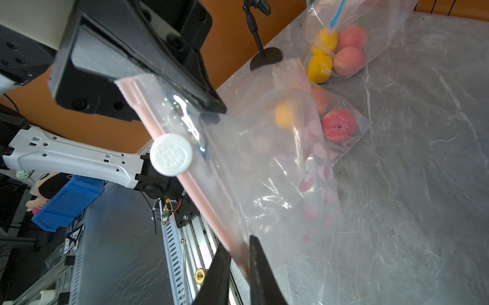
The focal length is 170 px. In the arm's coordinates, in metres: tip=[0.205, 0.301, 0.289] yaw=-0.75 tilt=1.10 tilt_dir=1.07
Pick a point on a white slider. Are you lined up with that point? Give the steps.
White slider: pixel (172, 155)
Going straight down, the gripper lands at: (240, 246)
Offset right in the picture ≈ 0.000 m
Offset up in the picture ≈ 0.022 m
Picture right, in the arm's axes = (cos(yaw), sin(yaw)) = (cos(-0.75), sin(-0.75)) = (0.732, -0.682)
Picture up, in the arm's axes = (-sin(yaw), cos(yaw)) = (0.682, 0.732)
Move = offset right × picture right + offset up × picture up = 0.000 × (0.732, -0.682) + 0.022 × (0.682, 0.732) = (0.015, 0.016) m
Target = tip + move = (0.205, 0.301) + (0.015, 0.016) = (0.220, 0.317) m
Distance to move = √(0.015² + 0.016²) = 0.022 m
Lined up (within 0.02 m)? 0.022 ≥ 0.02, so no
